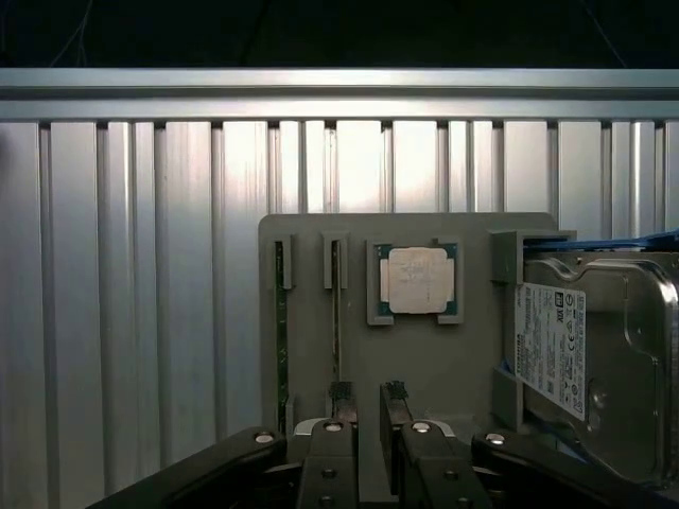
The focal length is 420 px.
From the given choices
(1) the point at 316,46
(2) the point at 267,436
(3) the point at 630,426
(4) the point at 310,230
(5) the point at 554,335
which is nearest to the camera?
(2) the point at 267,436

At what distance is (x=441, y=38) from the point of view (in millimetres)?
1101

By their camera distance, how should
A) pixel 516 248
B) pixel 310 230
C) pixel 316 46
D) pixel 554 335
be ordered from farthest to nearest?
pixel 316 46 → pixel 310 230 → pixel 516 248 → pixel 554 335

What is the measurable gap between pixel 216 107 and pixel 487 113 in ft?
0.63

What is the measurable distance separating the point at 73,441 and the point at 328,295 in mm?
207

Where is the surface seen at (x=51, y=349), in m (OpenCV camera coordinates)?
(-0.203, 0.063, 0.292)

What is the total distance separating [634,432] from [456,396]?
0.13 metres

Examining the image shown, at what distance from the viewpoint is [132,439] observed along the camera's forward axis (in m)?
0.29

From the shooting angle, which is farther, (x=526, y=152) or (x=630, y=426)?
(x=526, y=152)

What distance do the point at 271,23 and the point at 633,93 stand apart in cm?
98.5

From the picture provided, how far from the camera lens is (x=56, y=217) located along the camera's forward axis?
28.9 centimetres

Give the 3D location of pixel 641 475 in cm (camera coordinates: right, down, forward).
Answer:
(11.8, 8.4, 16.2)

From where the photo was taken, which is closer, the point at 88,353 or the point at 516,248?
the point at 516,248

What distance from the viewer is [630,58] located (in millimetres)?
1134

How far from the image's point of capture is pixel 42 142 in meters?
0.29

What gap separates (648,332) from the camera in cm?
15.7

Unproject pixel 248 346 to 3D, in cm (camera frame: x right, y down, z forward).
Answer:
(-6.2, 6.0, 29.1)

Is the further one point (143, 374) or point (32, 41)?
point (32, 41)

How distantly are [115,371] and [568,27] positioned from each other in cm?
135.3

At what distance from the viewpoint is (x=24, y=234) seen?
0.947 feet

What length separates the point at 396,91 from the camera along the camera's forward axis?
0.29 meters

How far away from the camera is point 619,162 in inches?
11.79

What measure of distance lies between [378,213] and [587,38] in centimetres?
121.1
